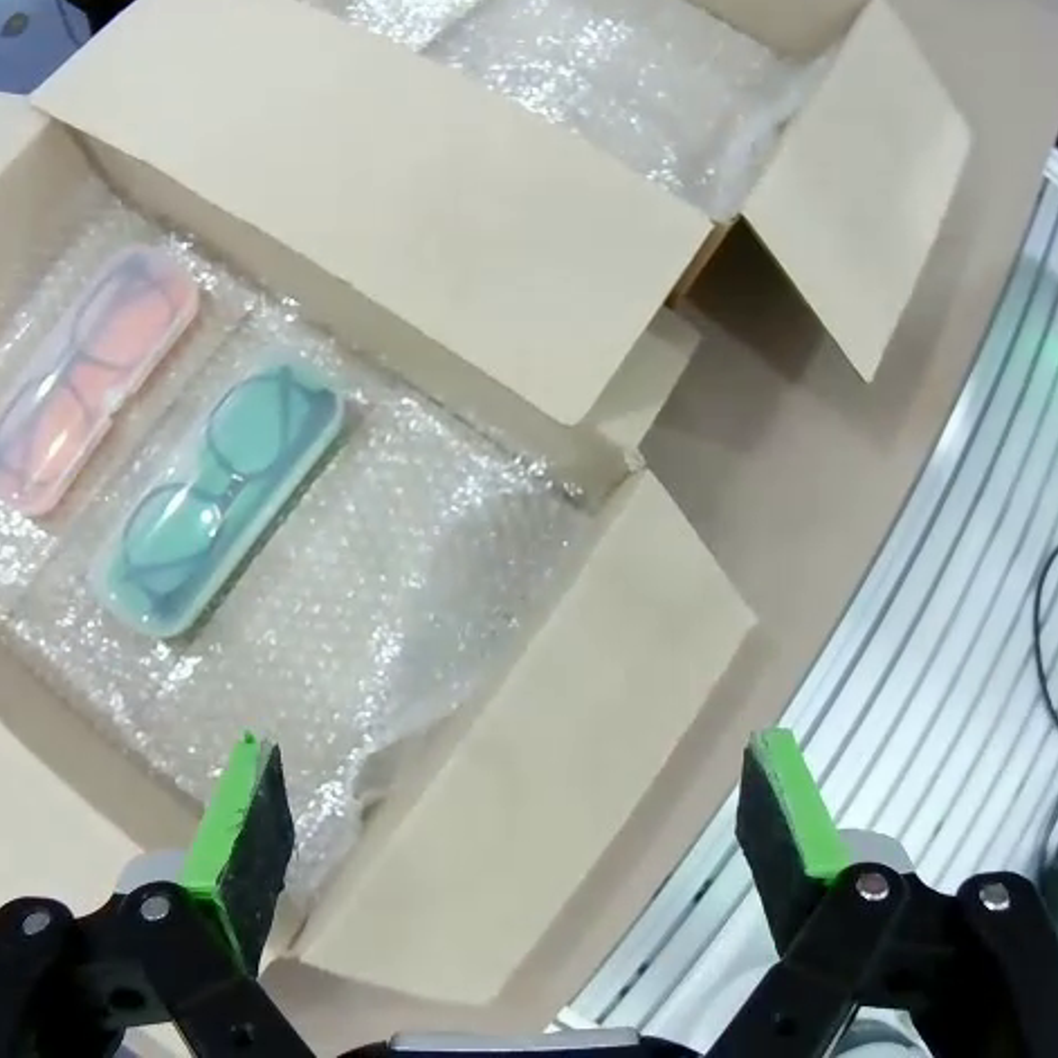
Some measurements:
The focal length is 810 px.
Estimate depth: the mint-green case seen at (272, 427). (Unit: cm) 39.4 centimetres
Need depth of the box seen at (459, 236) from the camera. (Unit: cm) 35.5 centimetres
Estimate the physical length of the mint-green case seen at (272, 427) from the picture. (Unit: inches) 6.3 inches
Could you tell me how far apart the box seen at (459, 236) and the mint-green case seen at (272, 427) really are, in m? 0.131 metres
